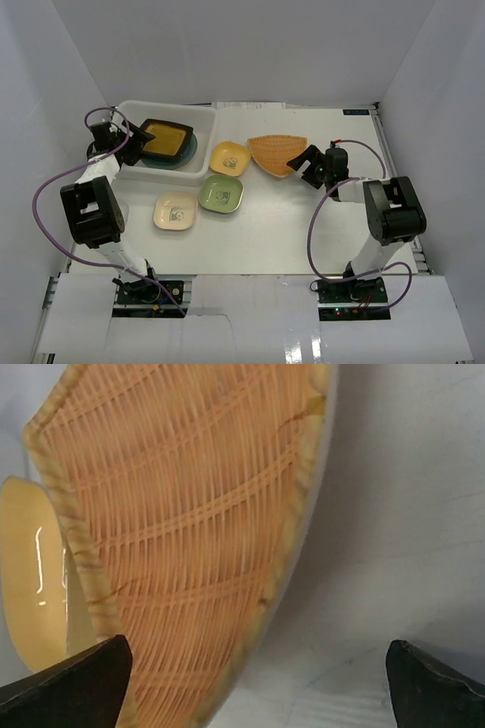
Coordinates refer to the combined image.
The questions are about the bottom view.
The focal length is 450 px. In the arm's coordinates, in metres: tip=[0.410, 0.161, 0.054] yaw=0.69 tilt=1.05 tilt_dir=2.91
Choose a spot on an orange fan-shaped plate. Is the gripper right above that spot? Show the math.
Orange fan-shaped plate: at (184, 492)
Spot straight below the gripper: (257, 650)
Offset right in the image ≈ -0.080 m
Offset up in the image ≈ 0.061 m
Image right, in the arm's axes = (cos(yaw), sin(yaw)) = (cos(0.69), sin(0.69)) = (0.771, 0.637)
Image up, in the arm's axes = (-sin(yaw), cos(yaw)) = (-0.637, 0.771)
Move = offset right × image right + offset up × image up = -0.080 × (0.771, 0.637) + 0.061 × (-0.637, 0.771) = (-0.101, -0.004) m
New position = tip + move = (0.410, 0.161) + (-0.101, -0.004) = (0.309, 0.157) m
Distance to move = √((-0.101)² + (-0.004)²) = 0.101 m
Lined up (within 0.02 m)? 0.101 ≥ 0.02, so no
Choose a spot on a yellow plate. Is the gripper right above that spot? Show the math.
Yellow plate: at (30, 571)
Spot straight below the gripper: (257, 650)
Offset right in the image ≈ -0.295 m
Offset up in the image ≈ 0.014 m
Image right, in the arm's axes = (cos(yaw), sin(yaw)) = (cos(0.69), sin(0.69)) = (0.771, 0.637)
Image up, in the arm's axes = (-sin(yaw), cos(yaw)) = (-0.637, 0.771)
Move = offset right × image right + offset up × image up = -0.295 × (0.771, 0.637) + 0.014 × (-0.637, 0.771) = (-0.236, -0.177) m
New position = tip + move = (0.410, 0.161) + (-0.236, -0.177) = (0.174, -0.016) m
Distance to move = √((-0.236)² + (-0.177)²) = 0.295 m
Lined up (within 0.02 m)? 0.295 ≥ 0.02, so no
